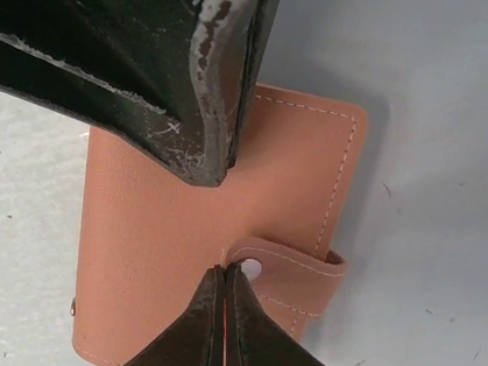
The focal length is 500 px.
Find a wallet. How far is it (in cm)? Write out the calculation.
Position in the image: (169, 227)
Endpoints: (81, 217), (330, 241)
Apparent size = √((330 − 81)² + (241 − 217)²) = 250 px
Physical size ≈ 7.8 cm
Depth = focal length × physical size / apparent size = 500 × 7.8 / 250 = 15.6 cm
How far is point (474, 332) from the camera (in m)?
0.17
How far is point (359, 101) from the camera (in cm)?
14.4
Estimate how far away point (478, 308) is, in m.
0.17
